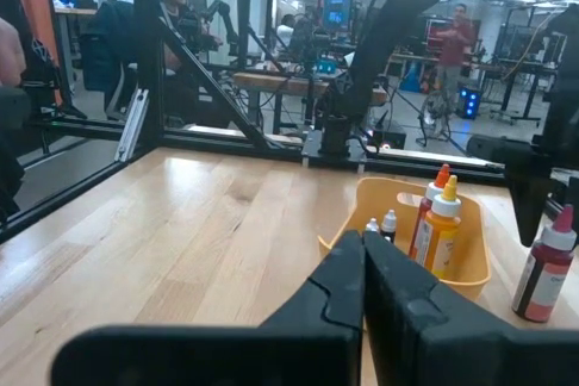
I'd like the real length of the maroon bottle at (547, 268), please. Answer in cm. Answer: 12.1 cm.
How far does the camera sit from the maroon bottle at (547, 268) (cm)? Answer: 36.0 cm.
